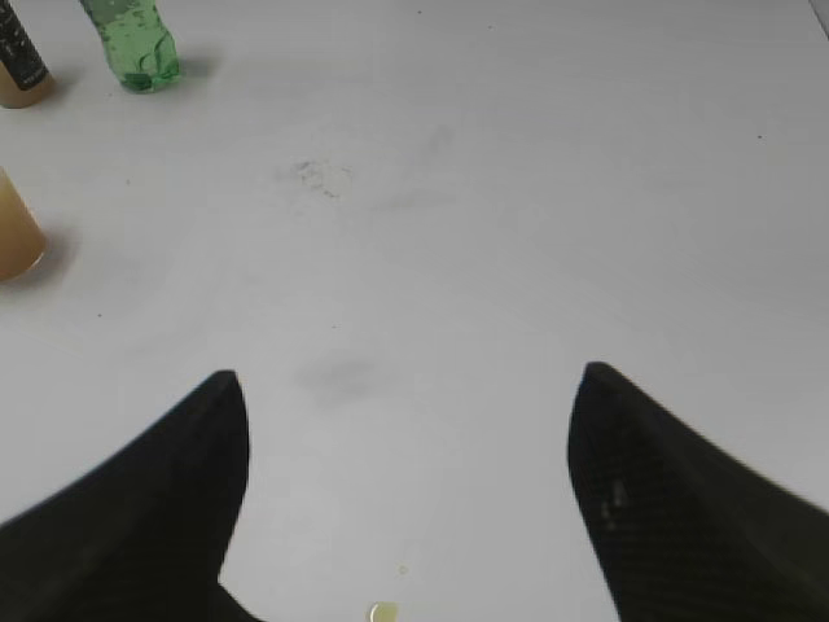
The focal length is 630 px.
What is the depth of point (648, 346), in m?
0.377
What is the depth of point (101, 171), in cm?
51.0
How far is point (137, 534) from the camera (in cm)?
7.2
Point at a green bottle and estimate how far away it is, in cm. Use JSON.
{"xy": [139, 44], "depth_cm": 54.9}
